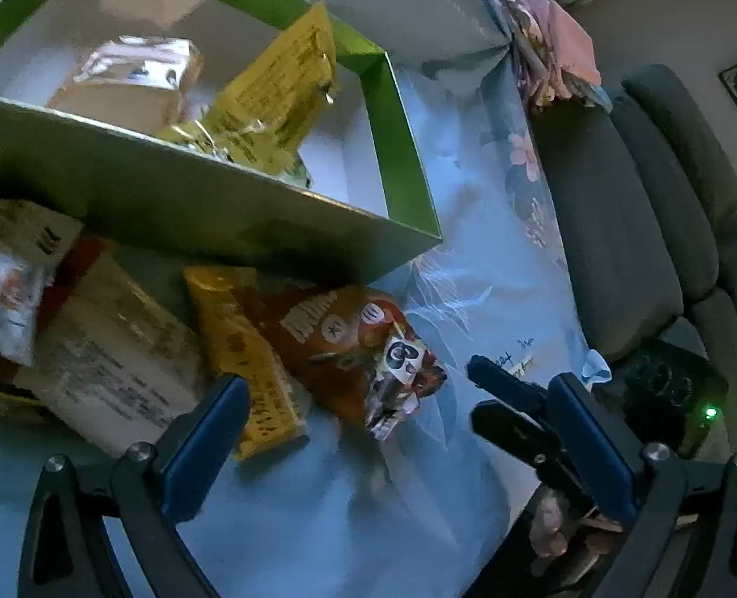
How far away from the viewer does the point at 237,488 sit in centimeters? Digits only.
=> 13.4
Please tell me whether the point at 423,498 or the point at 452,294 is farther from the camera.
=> point at 452,294
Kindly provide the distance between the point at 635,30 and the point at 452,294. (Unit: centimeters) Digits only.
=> 132.7
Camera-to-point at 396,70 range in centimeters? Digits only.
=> 43.5
